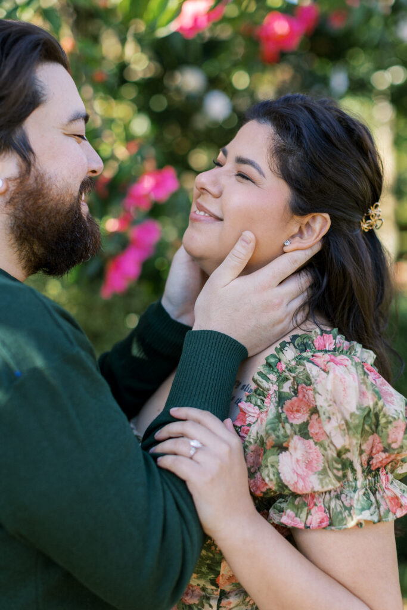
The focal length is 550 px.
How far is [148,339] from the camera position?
2268 mm

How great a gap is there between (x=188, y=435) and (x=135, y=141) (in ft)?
8.20

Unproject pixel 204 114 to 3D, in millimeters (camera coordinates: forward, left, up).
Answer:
(4805, -11, 1683)

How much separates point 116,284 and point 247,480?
2.12 meters

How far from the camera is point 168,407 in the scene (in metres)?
1.42

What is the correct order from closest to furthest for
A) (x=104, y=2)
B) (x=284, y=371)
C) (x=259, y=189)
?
(x=284, y=371) < (x=259, y=189) < (x=104, y=2)

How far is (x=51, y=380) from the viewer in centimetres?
110

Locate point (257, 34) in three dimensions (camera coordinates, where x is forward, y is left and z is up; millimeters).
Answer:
(3793, -377, 1880)

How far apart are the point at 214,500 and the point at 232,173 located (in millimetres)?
1167

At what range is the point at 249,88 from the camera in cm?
461

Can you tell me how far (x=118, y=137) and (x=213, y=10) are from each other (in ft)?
2.99

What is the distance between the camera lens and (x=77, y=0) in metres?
2.67

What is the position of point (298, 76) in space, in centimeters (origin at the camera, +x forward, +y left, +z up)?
(489, -85, 205)

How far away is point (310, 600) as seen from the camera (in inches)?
50.1

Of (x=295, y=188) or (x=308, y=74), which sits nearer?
(x=295, y=188)

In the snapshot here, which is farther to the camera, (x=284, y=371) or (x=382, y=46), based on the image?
(x=382, y=46)

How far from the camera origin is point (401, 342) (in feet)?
11.4

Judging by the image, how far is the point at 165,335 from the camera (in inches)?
88.4

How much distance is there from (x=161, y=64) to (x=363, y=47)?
1.99 m

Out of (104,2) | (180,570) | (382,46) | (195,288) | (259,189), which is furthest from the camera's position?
(382,46)

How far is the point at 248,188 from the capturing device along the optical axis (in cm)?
189

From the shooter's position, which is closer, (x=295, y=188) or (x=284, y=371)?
(x=284, y=371)

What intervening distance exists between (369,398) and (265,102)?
49.6 inches
